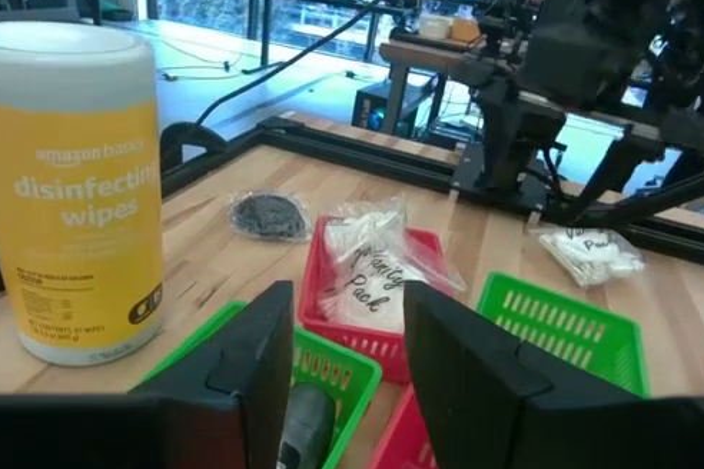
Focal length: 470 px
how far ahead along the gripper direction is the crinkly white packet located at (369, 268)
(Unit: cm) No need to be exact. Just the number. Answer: 24
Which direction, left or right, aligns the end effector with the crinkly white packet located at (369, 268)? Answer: right
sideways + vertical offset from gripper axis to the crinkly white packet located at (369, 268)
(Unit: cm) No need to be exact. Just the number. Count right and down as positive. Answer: (3, 11)
